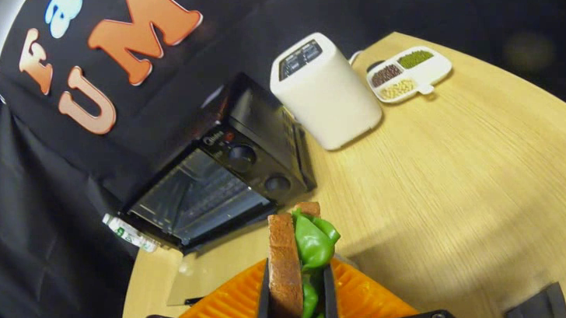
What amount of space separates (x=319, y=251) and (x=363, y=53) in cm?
63.5

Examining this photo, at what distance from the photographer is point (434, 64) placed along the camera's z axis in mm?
355

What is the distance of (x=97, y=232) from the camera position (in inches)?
36.94

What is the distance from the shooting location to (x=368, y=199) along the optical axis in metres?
0.30

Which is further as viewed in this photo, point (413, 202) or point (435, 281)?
point (413, 202)

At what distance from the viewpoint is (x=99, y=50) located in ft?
1.98

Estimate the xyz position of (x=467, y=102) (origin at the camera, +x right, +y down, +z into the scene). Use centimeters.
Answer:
(25.4, -9.1, 27.7)

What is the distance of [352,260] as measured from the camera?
25.5cm

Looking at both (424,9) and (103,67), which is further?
(103,67)

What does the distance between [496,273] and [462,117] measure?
0.23 m

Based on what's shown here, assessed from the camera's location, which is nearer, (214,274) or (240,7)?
(214,274)

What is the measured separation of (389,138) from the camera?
34.6cm

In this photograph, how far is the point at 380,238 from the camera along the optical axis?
9.97 inches

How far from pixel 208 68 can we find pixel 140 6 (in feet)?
1.09

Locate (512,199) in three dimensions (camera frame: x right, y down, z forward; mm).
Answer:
(219, 46, 166)

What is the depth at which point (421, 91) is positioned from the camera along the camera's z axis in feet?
1.12

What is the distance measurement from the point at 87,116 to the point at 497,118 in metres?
1.19
